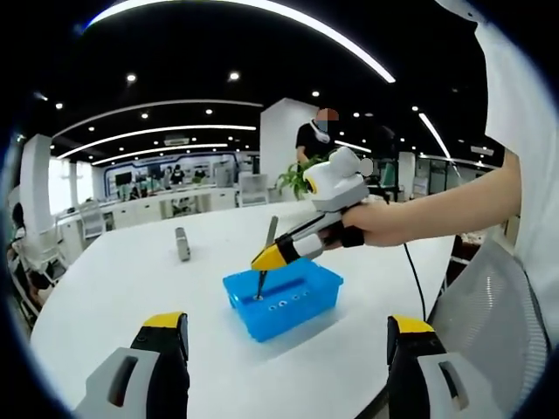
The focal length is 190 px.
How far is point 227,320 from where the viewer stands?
10.05 inches

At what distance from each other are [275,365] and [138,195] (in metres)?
5.958

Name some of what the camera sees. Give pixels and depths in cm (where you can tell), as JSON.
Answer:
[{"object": "blue container", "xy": [263, 326], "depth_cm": 21.0}, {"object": "table", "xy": [123, 271]}, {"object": "tweezers", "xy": [260, 283], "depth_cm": 25.2}]

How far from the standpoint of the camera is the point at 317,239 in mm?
215

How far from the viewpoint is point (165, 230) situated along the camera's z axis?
712mm

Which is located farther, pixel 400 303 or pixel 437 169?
pixel 437 169

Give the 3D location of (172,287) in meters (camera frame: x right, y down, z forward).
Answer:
(-0.252, 0.128, 0.322)

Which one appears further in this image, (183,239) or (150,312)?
(183,239)

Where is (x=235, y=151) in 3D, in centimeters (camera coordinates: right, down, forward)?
(-166.7, -232.3, 507.9)

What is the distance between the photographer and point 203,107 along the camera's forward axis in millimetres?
3269

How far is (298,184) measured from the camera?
0.802 m

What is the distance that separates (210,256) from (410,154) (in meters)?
5.775

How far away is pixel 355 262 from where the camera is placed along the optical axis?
17.84 inches

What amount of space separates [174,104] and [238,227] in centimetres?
396.5

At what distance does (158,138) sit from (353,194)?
240.68 inches

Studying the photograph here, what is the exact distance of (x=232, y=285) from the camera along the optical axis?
0.956 feet

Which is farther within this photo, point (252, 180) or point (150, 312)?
point (252, 180)

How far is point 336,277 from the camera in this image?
29.4cm
